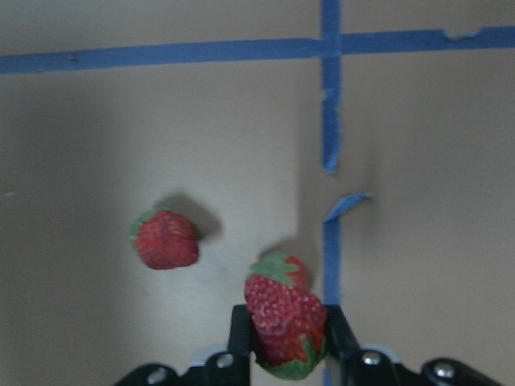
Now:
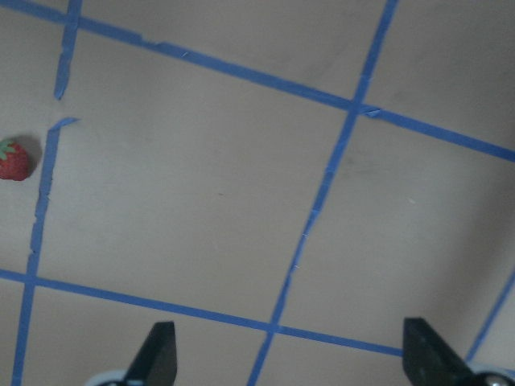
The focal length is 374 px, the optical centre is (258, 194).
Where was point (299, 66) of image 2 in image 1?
out of view
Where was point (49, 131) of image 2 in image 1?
[325, 223]
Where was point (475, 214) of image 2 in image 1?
out of view
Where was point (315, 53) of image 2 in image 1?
out of view
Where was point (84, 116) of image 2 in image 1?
[373, 185]
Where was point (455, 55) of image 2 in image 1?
out of view
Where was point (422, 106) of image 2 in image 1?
out of view
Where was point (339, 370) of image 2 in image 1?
out of view
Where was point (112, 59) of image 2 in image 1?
[403, 84]
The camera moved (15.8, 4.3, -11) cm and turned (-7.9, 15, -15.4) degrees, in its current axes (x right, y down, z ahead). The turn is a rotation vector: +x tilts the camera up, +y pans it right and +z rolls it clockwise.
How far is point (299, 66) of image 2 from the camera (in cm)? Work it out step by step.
Match in image 1: out of view, so can't triangulate
Estimated depth ≈ 31.9 cm
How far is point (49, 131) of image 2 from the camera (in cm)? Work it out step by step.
Match in image 1: (325, 223)
Lens distortion: small
Corrected for the turn = (325, 223) rotated by (7.9, -15, 15.4) degrees = (224, 175)
Shift in x = 224 - 49 = 175 px
Pixels from centre = 224 - 258 = -34 px
Depth = (focal length * move right - pixels from centre * move ahead) / shift = (374 * 15.8 - (-34) * (-11)) / 175 = (5909.2 - 374) / 175 = 5535.2 / 175 = 31.6 cm
